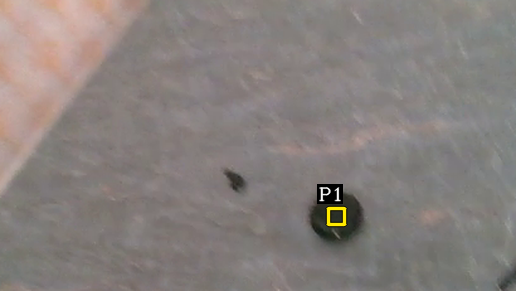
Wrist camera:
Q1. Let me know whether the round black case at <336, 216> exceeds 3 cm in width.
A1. Yes.

